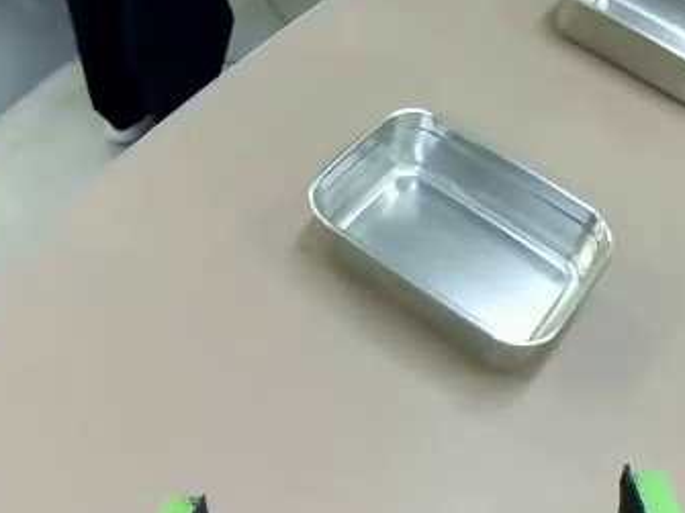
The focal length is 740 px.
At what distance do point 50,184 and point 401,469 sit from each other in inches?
59.47

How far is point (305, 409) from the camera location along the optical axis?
0.451 metres

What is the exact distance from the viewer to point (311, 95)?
1.979 ft

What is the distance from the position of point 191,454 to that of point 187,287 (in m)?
0.119

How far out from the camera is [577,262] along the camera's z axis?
1.656ft

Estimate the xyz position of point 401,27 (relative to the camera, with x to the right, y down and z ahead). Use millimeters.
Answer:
(52, -210, 658)

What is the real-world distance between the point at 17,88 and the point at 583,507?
1.917 m

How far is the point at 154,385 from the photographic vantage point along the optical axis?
0.456 meters

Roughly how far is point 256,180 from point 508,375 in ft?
0.761

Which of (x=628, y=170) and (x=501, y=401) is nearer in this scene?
(x=501, y=401)

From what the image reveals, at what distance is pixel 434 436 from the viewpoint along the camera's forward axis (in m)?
0.444

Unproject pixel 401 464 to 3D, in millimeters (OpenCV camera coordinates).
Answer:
(35, 125, 433)

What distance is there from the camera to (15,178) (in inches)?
67.75

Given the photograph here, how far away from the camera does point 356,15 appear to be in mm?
666

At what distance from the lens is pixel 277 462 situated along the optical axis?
1.416ft

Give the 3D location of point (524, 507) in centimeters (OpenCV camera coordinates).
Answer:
(10.8, 15.1, 41.9)

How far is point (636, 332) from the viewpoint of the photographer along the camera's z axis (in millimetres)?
490

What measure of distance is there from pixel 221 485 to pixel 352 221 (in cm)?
20.5

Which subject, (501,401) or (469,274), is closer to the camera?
(501,401)

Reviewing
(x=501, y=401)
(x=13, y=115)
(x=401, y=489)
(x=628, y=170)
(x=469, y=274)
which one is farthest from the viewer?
(x=13, y=115)

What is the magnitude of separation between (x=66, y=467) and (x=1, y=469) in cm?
4.5

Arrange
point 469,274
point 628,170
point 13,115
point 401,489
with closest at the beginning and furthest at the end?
point 401,489, point 469,274, point 628,170, point 13,115

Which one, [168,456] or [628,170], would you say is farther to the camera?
[628,170]
